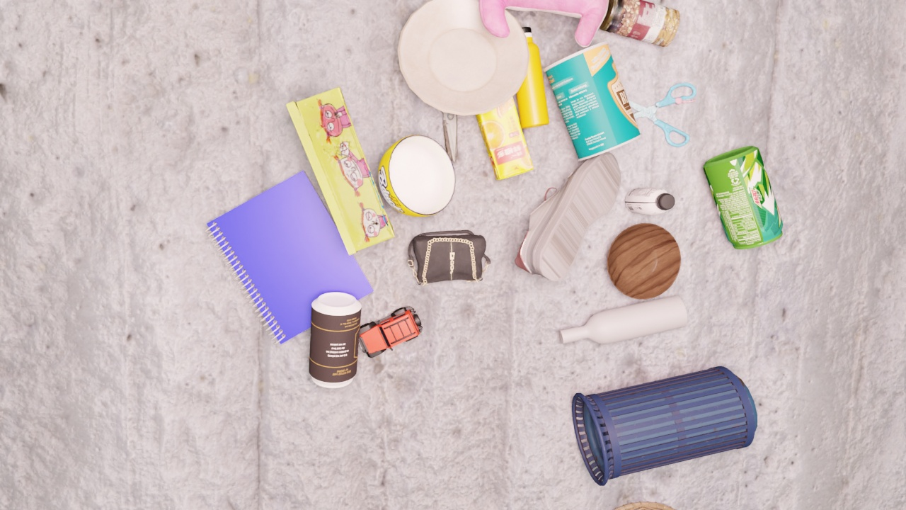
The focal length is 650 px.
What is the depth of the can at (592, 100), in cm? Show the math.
Endpoints: (575, 52), (613, 149)
Real size ≈ 15.4 cm
Size in the image = √((613 − 575)² + (149 − 52)²) = 104 px
Depth = focal length × real size ÷ size in the image = 650 × 15.4 ÷ 104 = 96.2 cm
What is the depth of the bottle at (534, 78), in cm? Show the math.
Endpoints: (523, 27), (536, 126)
Real size ≈ 15.0 cm
Size in the image = √((536 − 523)² + (126 − 27)²) = 100 px
Depth = focal length × real size ÷ size in the image = 650 × 15.0 ÷ 100 = 97.5 cm
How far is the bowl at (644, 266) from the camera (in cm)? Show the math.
Endpoints: (644, 223), (644, 299)
Real size ≈ 12.0 cm
Size in the image = 299 − 223 = 76 px
Depth = focal length × real size ÷ size in the image = 650 × 12.0 ÷ 76 = 102.6 cm
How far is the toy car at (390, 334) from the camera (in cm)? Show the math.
Endpoints: (360, 344), (418, 317)
Real size ≈ 9.8 cm
Size in the image = √((418 − 360)² + (344 − 317)²) = 64 px
Depth = focal length × real size ÷ size in the image = 650 × 9.8 ÷ 64 = 99.5 cm
